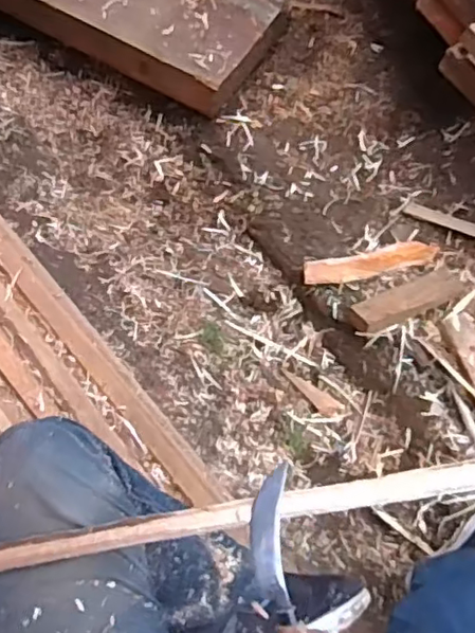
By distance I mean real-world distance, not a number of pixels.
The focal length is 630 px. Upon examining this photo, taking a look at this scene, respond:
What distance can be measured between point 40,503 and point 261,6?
1.171 meters

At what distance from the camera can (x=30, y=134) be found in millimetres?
1379

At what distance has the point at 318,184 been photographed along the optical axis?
4.389 ft

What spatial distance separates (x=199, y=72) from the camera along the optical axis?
4.208ft

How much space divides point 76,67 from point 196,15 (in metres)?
0.346

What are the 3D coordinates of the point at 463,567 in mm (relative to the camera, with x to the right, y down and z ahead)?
(345, 396, 1043)

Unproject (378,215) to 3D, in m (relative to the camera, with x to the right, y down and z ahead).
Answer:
(0.267, -0.199, 1.319)

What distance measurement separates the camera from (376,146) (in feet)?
4.527

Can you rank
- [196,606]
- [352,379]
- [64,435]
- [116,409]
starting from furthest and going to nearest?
[352,379]
[116,409]
[196,606]
[64,435]

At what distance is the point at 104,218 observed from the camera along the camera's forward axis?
132.8cm

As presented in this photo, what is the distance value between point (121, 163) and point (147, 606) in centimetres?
106.3

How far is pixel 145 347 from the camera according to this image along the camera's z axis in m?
1.190

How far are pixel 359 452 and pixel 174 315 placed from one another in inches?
17.39

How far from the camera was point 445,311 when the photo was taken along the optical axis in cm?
125.2

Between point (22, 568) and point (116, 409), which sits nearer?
point (22, 568)

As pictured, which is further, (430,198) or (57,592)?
(430,198)

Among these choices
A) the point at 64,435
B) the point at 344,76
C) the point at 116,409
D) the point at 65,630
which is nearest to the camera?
the point at 65,630

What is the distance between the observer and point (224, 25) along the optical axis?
1303 mm

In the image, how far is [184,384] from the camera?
1.189 meters

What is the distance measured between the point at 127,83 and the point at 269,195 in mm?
458

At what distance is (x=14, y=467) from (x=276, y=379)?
792 mm

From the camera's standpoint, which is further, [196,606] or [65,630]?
[196,606]

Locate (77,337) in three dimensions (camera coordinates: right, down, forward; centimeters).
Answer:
(-25.7, 3.3, 96.7)
